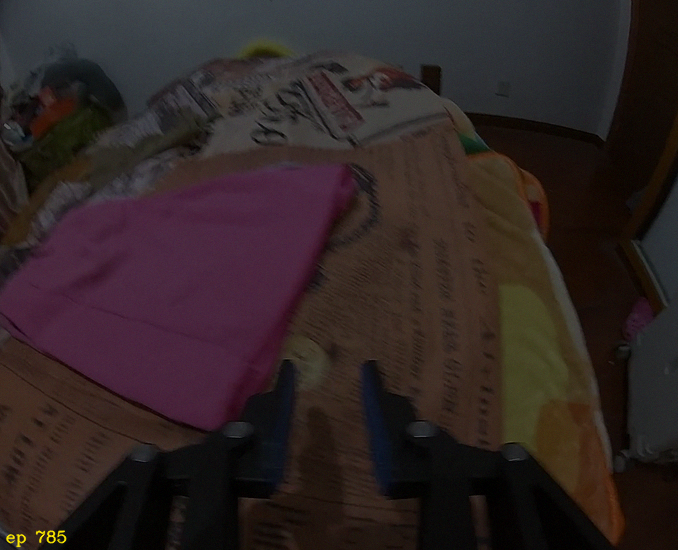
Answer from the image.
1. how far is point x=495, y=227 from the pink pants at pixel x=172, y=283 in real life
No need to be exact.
29 centimeters
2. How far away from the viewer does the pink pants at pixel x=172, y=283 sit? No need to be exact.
21 centimeters
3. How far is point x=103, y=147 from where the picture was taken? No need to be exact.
52 centimeters
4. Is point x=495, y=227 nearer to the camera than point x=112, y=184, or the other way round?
point x=495, y=227
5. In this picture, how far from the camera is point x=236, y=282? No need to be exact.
21 centimeters
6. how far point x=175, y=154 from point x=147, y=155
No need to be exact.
6 centimeters
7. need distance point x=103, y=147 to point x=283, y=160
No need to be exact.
50 centimeters
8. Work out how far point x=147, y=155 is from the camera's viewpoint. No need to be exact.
42 centimeters
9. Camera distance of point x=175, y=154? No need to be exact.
42 centimeters
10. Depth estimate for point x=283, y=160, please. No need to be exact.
38 centimeters
